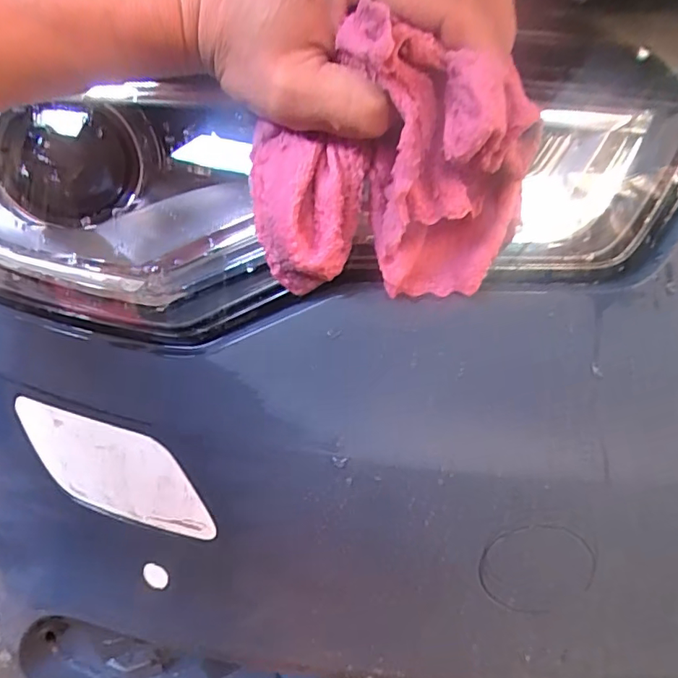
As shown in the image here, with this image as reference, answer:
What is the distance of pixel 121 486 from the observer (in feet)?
1.000

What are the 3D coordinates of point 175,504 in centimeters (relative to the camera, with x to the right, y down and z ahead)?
(-9.0, 9.1, 29.3)

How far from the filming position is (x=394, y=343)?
25.8 centimetres

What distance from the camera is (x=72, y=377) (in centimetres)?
30.5

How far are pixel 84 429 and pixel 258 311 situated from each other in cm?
13.0

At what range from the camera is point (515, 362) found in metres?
0.253

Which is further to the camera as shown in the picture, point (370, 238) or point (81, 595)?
point (81, 595)

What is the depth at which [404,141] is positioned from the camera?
20.5cm

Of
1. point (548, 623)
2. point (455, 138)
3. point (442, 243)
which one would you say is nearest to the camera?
point (455, 138)

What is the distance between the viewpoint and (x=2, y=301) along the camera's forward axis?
34.2 cm

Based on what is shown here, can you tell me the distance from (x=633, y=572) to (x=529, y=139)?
0.732 feet

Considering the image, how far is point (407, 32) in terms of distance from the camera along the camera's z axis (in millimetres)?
197

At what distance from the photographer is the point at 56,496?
32.9 cm

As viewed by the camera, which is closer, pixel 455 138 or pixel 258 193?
pixel 455 138

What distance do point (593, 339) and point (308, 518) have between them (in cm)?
16.7

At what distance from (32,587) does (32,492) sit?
3.26 inches

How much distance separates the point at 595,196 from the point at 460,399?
11.9 cm

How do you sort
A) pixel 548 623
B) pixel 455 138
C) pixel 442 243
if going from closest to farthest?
pixel 455 138 < pixel 442 243 < pixel 548 623

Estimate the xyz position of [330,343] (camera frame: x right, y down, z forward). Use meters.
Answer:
(-0.004, 0.002, 0.263)

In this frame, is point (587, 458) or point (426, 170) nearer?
point (426, 170)

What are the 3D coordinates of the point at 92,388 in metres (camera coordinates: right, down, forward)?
(-0.138, 0.028, 0.297)

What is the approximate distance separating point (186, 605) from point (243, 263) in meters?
0.200

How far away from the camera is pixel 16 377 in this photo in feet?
1.078
